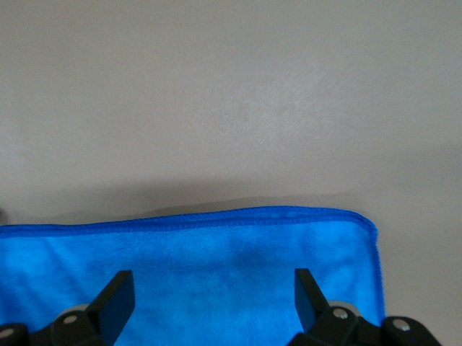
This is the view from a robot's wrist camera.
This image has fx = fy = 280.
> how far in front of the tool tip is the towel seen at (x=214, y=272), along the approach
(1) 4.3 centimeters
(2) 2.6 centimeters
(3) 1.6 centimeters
(1)
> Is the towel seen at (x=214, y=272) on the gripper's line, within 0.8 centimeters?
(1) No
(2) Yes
(1)
